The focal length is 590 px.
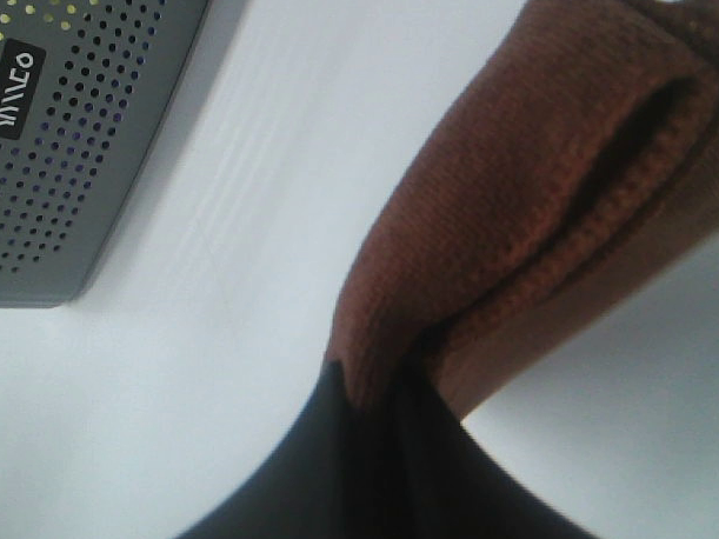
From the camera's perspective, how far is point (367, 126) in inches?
12.87

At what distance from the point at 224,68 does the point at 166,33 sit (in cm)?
4.3

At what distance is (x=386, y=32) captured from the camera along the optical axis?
1.070 feet

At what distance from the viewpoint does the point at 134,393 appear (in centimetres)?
41.2

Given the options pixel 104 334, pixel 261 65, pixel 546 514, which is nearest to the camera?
pixel 546 514

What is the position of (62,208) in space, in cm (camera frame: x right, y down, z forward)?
(-19.1, -3.9, 38.3)

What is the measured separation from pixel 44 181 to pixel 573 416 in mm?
322

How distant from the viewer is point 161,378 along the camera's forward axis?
1.308ft

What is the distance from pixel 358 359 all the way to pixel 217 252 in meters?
0.289

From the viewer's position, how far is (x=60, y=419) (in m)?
0.457

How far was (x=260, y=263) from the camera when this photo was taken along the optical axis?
361 mm

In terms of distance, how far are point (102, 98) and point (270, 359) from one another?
0.608 ft

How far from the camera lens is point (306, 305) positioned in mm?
337

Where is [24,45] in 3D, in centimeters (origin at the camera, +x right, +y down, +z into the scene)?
(-17.4, -11.6, 30.7)

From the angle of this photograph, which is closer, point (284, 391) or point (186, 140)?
point (284, 391)

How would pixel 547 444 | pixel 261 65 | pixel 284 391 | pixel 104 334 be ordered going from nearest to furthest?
pixel 547 444 → pixel 284 391 → pixel 261 65 → pixel 104 334

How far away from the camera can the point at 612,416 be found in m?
0.241

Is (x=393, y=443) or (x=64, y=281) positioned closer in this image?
(x=393, y=443)

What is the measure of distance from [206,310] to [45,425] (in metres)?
0.192

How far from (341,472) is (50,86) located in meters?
0.327

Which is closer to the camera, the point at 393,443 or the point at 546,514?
the point at 546,514

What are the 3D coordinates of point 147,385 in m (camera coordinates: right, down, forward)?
(-0.144, 0.079, 0.406)

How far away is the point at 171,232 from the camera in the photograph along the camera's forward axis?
0.413 metres
